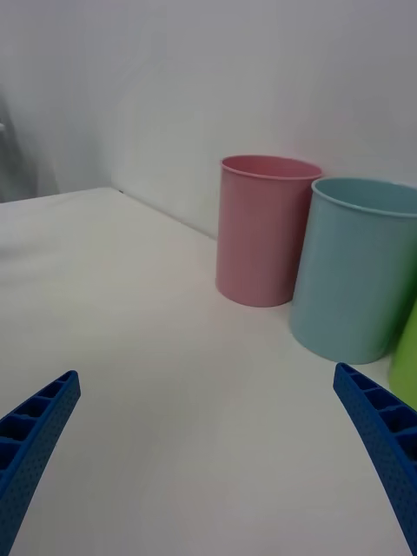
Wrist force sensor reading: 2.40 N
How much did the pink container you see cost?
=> I can't tell the pink container's price from a photo.
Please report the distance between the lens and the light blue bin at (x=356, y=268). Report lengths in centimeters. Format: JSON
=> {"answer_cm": 40.7}
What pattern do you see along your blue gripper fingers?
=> A row of slots separated by ribs
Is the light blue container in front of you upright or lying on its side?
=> The light blue container is standing upright.
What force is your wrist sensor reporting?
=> My wrist force sensor is reporting 2.40 N.
